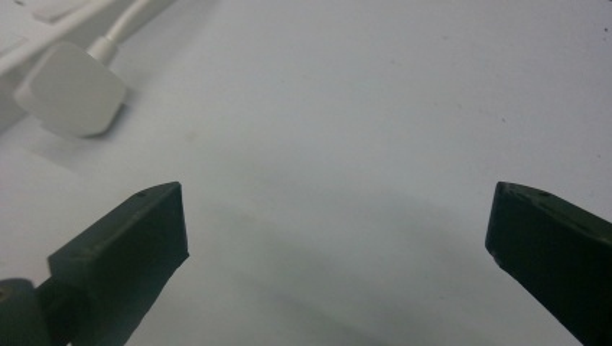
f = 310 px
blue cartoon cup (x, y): not in this picture
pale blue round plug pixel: pale blue round plug not visible
